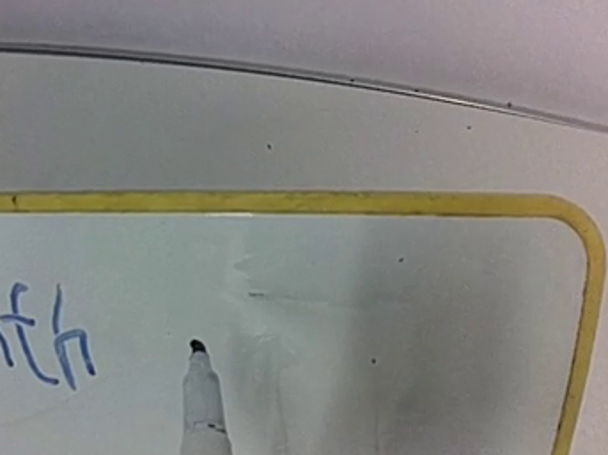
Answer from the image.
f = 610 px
How far from the camera would you say point (137, 344) is in centimeters? Just the number.

18.2

the depth at point (265, 9) in centimeters? Just the number.

56.6

Depth-wise, which is further back, point (576, 252) or point (387, 119)?

point (387, 119)

Any idea how far point (387, 119) is from point (137, 344) in centimeters? Just the number.

37.6

How far away from the viewer does point (506, 354) sit in centimeters? Just the number.

17.7

What's the distance from my viewpoint to point (245, 381) in centimeters? Just the number.

18.3

What depth does the camera see point (534, 257) at in centimeters? Just the number.

17.0

